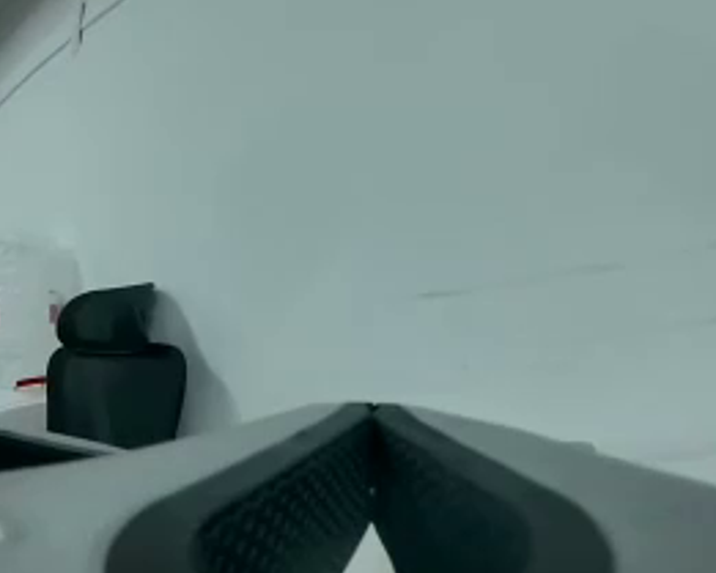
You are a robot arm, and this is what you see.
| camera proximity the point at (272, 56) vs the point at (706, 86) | The point at (706, 86) |
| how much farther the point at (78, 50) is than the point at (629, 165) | 63.0 centimeters |
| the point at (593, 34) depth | 53.9 centimeters |
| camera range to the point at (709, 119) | 47.9 centimeters |
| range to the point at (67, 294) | 114.2 centimeters |
